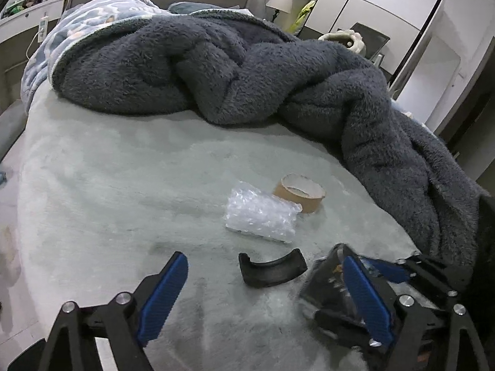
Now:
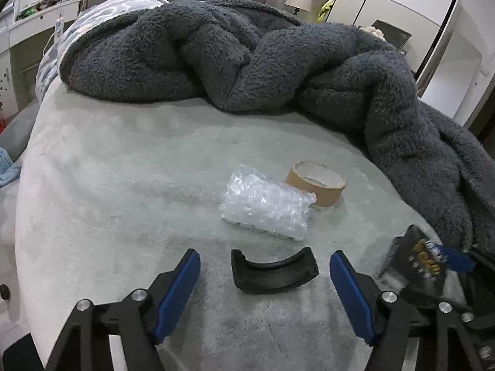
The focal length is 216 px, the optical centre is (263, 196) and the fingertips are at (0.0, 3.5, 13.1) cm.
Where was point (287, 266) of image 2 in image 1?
[282, 264]
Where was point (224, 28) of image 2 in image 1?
[216, 44]
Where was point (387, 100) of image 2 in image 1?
[362, 116]
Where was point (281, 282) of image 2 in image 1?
[278, 277]
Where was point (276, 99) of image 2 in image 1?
[262, 114]
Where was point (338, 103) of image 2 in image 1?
[318, 118]
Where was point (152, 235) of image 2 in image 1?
[167, 244]
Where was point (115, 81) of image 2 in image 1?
[111, 94]
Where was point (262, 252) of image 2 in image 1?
[260, 254]
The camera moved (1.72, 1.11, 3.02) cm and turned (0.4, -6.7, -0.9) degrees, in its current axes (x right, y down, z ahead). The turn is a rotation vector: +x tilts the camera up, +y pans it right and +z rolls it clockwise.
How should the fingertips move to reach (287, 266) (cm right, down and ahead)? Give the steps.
Match in image 1: (282, 264)
Lens distortion: small
With the camera's turn undone = (282, 264) rotated by (-0.4, 6.7, 0.9) degrees = (307, 267)
Disparity in x = 307 − 287 = 20 px
Pixels from centre = 307 − 263 = 44 px
Depth = (focal length × move right − pixels from centre × move ahead) / disparity = (216 × 1.72 − 44 × 3.02) / 20 = (371.52 − 132.88) / 20 = 238.64 / 20 = 11.9 cm
Right of the camera ≈ 1.4 cm
Down from the camera ≈ 4.1 cm
From the fingertips = (right, down, depth) − fingertips = (1.4, 4.1, 11.9) − (0.0, 3.5, 13.1) = (1.4, 0.6, -1.2) cm
Between the fingers? yes
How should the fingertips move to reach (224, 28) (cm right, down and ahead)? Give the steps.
Match in image 1: (216, 44)
Lens distortion: large, but it mostly cancels out here
With the camera's turn undone = (216, 44) rotated by (-0.4, 6.7, 0.9) degrees = (244, 48)
Disparity in x = 244 − 224 = 20 px
Pixels from centre = 244 − 263 = -19 px
Depth = (focal length × move right − pixels from centre × move ahead) / disparity = (216 × 1.72 − (-19) × 3.02) / 20 = (371.52 − (-57.38)) / 20 = 428.9 / 20 = 21.4 cm
Right of the camera ≈ -5.1 cm
Down from the camera ≈ -21.9 cm
From the fingertips = (right, down, depth) − fingertips = (-5.1, -21.9, 21.4) − (0.0, 3.5, 13.1) = (-5.1, -25.4, 8.3) cm
Between the fingers? no
